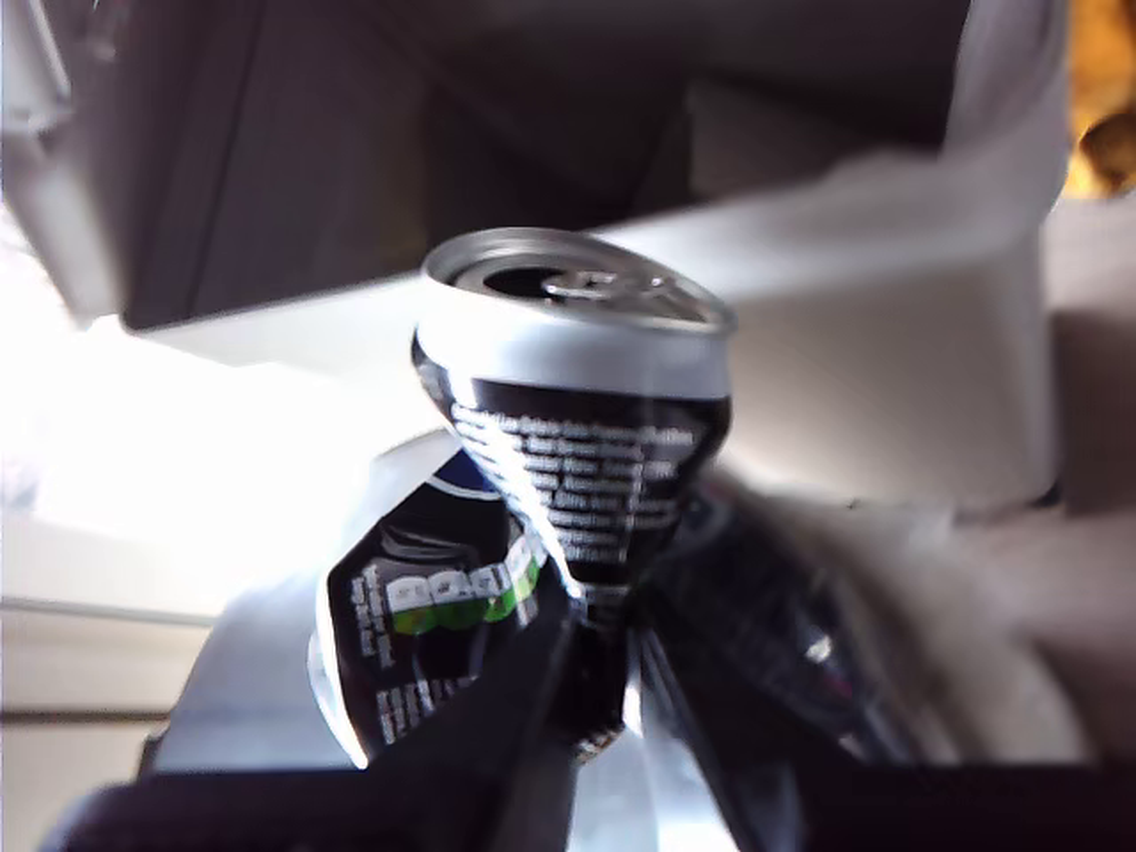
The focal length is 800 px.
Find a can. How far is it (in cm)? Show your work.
Location: (570, 355)
Edges: (420, 321), (695, 473)
Apparent span = √((695 − 420)² + (473 − 321)²) = 314 px
Real span ≈ 4.6 cm
Depth = focal length × real span / apparent span = 800 × 4.6 / 314 = 11.7 cm
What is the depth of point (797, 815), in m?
0.05
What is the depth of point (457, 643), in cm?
14.2
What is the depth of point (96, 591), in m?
0.45
